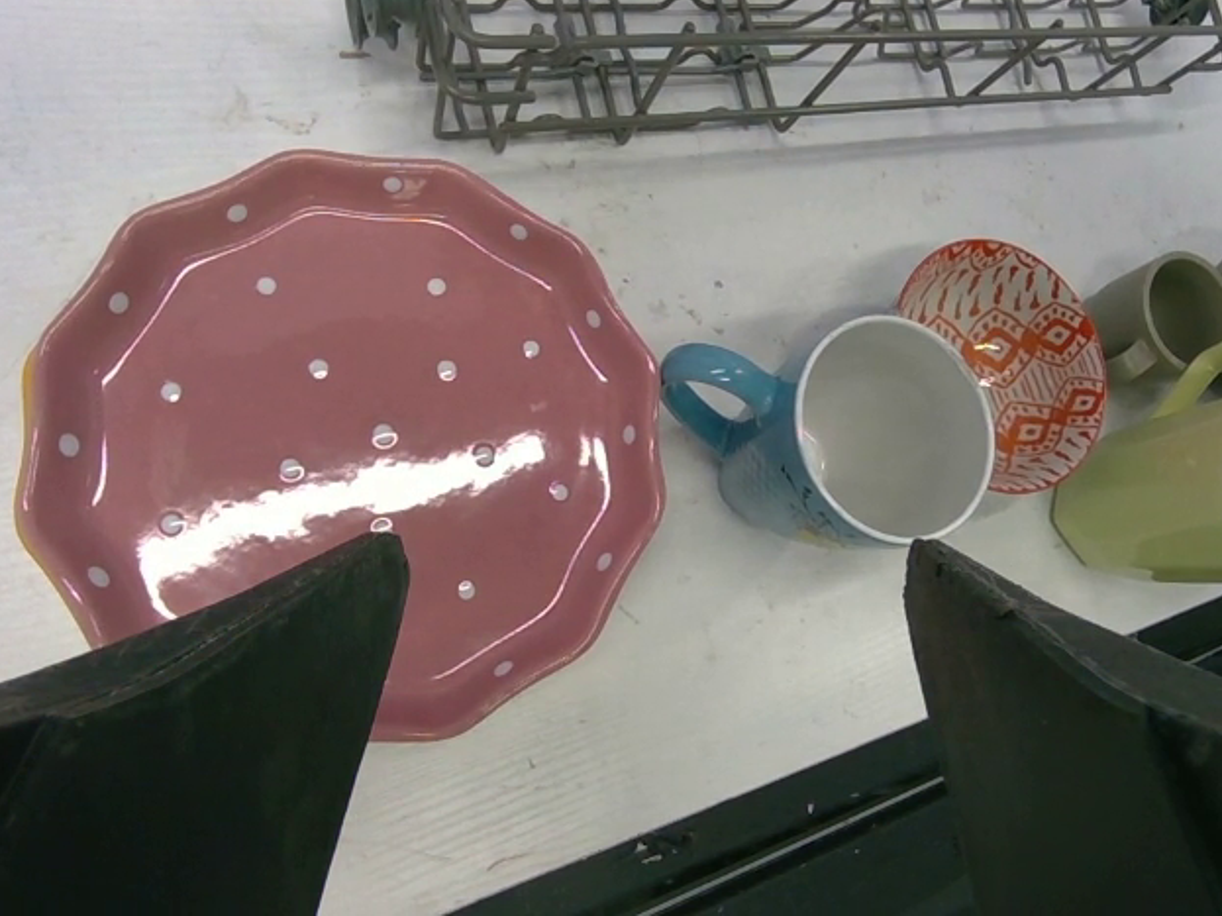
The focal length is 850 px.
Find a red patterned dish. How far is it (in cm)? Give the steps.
Location: (983, 293)
Edges: (957, 242), (1073, 469)
Apparent span = sqrt((1073 - 957)^2 + (469 - 242)^2) = 255 px
Actual span: about 11.7 cm
Distance from the camera = focal length * actual span / apparent span = 850 * 11.7 / 255 = 39.0 cm
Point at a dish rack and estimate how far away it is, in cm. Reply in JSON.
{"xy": [1030, 44], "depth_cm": 45.3}
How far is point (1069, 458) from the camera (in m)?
0.39
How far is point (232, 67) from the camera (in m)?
0.34
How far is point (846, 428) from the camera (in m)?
0.38
